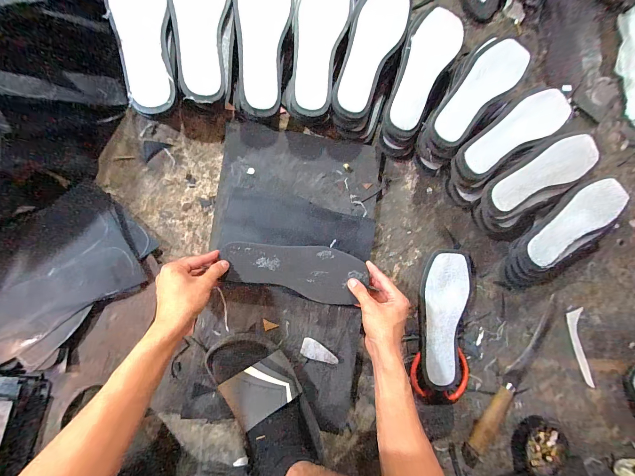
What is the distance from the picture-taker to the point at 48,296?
424mm

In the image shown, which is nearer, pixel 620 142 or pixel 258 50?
pixel 258 50

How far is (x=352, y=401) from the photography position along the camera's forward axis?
19.73 inches

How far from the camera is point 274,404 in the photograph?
1.370 feet

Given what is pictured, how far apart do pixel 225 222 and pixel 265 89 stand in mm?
236

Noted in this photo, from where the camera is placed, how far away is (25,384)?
417mm

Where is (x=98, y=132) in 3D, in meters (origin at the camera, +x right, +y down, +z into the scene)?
(-0.366, -0.176, 0.458)

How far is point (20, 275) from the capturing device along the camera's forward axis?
1.400 feet

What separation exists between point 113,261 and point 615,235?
100.9 cm

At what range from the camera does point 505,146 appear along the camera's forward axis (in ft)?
1.579

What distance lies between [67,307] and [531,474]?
34.01 inches

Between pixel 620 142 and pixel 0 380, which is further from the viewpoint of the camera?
pixel 620 142

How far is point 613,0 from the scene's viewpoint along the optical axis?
25.10 inches

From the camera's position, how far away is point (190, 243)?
0.481 metres

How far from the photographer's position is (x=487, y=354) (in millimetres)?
542

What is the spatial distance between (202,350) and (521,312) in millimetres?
615

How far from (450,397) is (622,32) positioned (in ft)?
3.067

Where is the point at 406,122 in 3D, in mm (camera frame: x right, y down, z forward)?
(157, -204, 484)

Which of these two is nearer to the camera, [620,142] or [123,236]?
[123,236]

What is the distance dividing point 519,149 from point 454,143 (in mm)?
126

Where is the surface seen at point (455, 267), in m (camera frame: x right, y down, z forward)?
(0.262, 0.056, 0.521)
